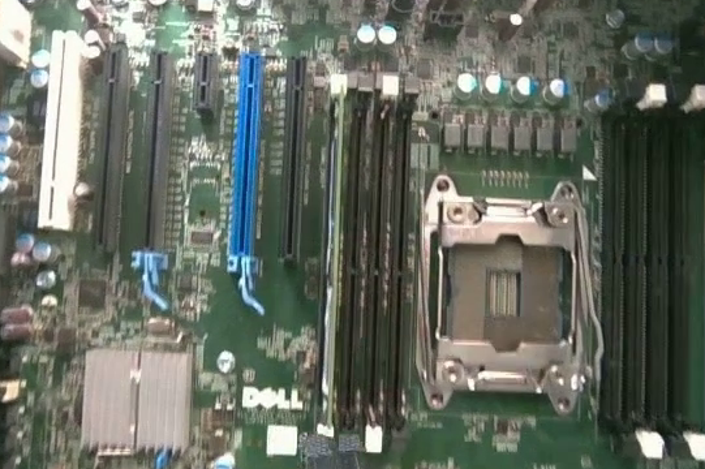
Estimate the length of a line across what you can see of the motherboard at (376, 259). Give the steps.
Real span ~ 30.3 cm
Endpoints: (12, 259), (699, 259)
Apparent span = 699 - 12 = 687 px
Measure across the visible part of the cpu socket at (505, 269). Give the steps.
Real span ~ 8.4 cm
Endpoints: (500, 391), (508, 200)
Apparent span = sqrt((508 - 500)**2 + (391 - 200)**2) = 191 px
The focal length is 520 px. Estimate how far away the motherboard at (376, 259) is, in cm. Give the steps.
Distance from the camera = focal length * real span / apparent span = 520 * 30.3 / 687 = 22.9 cm
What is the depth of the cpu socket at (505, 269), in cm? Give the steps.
Distance from the camera = focal length * real span / apparent span = 520 * 8.4 / 191 = 22.9 cm
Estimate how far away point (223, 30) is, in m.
0.24
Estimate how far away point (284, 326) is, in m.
0.23
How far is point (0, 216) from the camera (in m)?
0.22
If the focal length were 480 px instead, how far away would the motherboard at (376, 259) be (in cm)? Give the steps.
Distance from the camera = focal length * real span / apparent span = 480 * 30.3 / 687 = 21.2 cm
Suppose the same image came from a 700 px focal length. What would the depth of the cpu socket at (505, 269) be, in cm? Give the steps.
Distance from the camera = focal length * real span / apparent span = 700 * 8.4 / 191 = 30.8 cm
